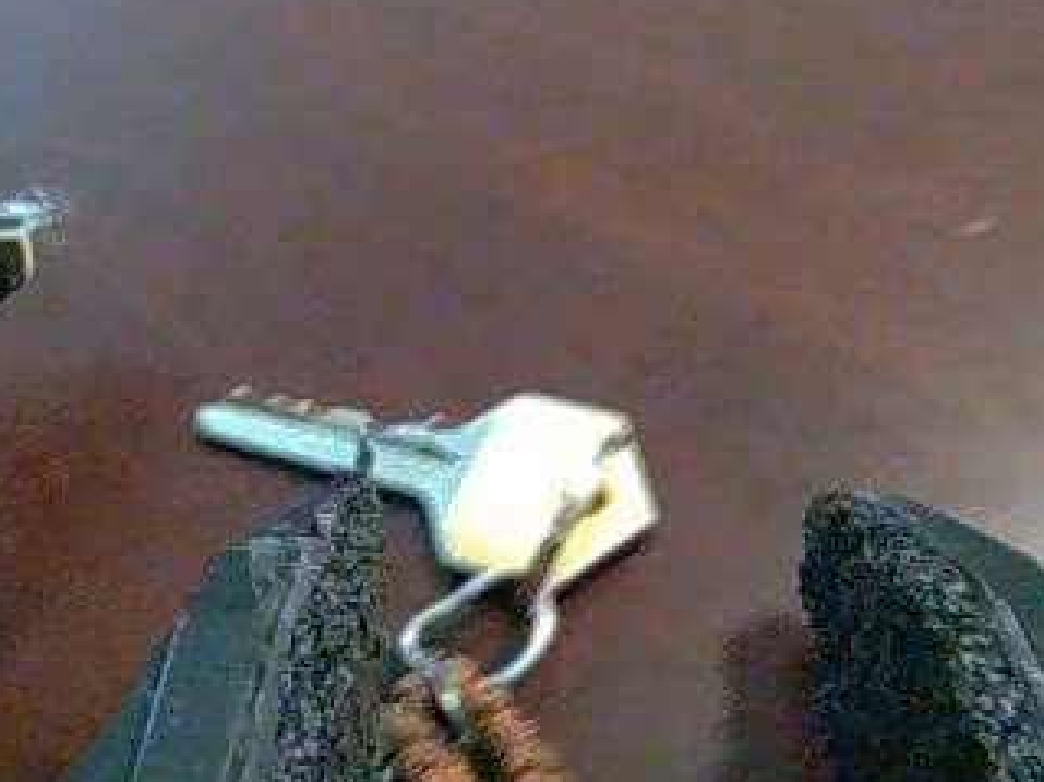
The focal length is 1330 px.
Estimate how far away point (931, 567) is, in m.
0.087
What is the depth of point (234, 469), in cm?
13.8
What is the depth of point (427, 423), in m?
0.133
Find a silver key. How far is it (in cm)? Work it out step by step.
Position in the image: (492, 479)
Edge pixels: (197, 432), (656, 509)
Size in the image = √((656 − 197)² + (509 − 432)²) = 465 px
True size ≈ 4.8 cm
Distance from the camera = focal length × true size ÷ size in the image = 1330 × 4.8 ÷ 465 = 13.7 cm
